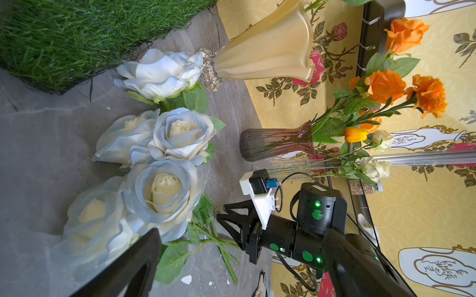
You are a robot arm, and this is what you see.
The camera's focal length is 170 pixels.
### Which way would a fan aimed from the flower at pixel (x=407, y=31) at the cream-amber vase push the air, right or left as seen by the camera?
Left.

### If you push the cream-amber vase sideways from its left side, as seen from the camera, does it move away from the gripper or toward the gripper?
Away from the gripper.

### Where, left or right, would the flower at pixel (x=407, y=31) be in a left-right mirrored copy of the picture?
Left.

